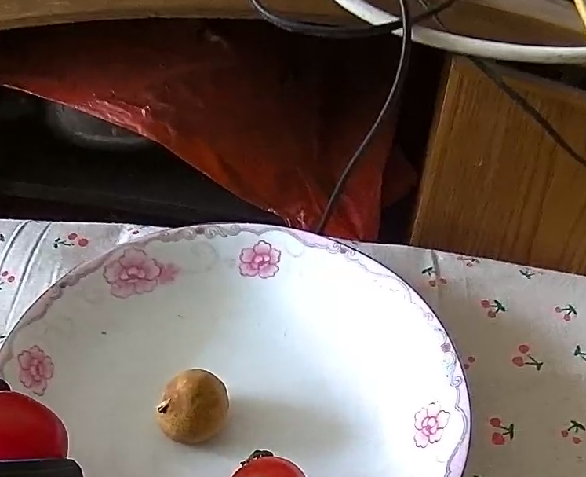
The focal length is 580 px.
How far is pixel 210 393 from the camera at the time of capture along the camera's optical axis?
0.208 metres

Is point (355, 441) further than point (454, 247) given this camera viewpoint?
No

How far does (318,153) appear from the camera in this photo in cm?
43.8

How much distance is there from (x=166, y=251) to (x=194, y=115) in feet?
0.416

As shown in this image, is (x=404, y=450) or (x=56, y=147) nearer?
(x=404, y=450)

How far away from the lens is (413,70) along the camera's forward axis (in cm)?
46.9

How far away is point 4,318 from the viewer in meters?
0.263

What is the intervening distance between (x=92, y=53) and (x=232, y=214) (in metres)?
0.160

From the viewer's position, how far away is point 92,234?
0.309 meters

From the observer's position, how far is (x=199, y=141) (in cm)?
36.1

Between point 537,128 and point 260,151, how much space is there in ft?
0.610

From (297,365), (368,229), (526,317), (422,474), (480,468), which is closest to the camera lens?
(422,474)

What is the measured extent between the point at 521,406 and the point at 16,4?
0.318m

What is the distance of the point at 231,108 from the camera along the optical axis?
0.380m

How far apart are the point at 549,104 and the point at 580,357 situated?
12.2 cm

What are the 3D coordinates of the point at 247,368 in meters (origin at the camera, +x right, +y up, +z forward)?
(-0.019, -0.055, 0.242)

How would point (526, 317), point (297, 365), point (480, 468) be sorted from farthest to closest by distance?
point (526, 317) → point (297, 365) → point (480, 468)

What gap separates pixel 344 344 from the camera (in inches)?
9.75

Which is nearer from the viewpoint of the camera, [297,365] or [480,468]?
[480,468]

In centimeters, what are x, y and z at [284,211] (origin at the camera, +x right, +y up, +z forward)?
(-0.5, 1.7, 36.7)

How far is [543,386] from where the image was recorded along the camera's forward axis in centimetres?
24.5

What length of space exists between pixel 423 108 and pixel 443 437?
12.52 inches

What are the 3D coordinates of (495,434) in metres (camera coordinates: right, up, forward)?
(0.087, -0.079, 0.225)
